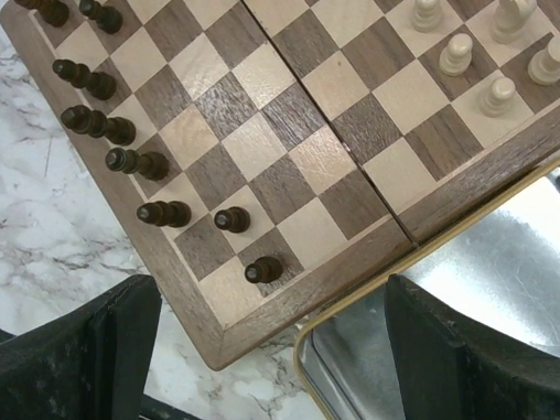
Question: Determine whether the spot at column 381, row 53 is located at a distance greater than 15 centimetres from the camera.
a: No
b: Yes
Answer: b: Yes

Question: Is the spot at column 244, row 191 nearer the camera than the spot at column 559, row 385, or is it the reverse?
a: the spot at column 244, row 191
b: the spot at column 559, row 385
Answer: b: the spot at column 559, row 385

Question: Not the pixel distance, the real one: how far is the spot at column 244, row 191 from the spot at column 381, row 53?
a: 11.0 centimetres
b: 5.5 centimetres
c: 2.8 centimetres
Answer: a: 11.0 centimetres

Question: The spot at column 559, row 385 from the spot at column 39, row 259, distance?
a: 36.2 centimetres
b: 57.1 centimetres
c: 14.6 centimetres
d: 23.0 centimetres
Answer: a: 36.2 centimetres

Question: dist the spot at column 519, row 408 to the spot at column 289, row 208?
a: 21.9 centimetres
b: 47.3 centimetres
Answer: a: 21.9 centimetres

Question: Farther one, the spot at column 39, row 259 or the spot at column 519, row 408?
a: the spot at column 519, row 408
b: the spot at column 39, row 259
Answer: b: the spot at column 39, row 259

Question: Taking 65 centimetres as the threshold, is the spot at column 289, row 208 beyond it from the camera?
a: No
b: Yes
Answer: a: No

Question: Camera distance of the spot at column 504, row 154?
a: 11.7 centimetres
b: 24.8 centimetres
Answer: b: 24.8 centimetres

